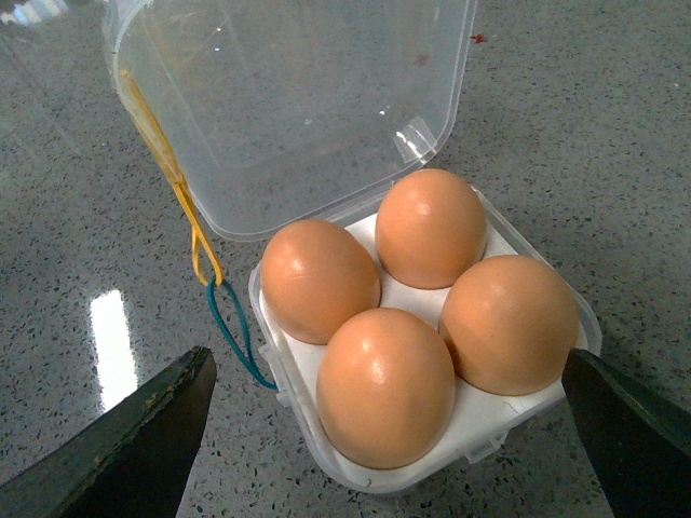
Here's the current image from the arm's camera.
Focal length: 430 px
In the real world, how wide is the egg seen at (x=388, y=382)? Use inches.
About 1.6in.
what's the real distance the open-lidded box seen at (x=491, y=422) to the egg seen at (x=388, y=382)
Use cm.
About 3.6cm, straight-line.
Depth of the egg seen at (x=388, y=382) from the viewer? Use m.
Estimated at 0.112m.
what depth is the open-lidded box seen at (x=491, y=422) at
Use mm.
I'd say 124mm.
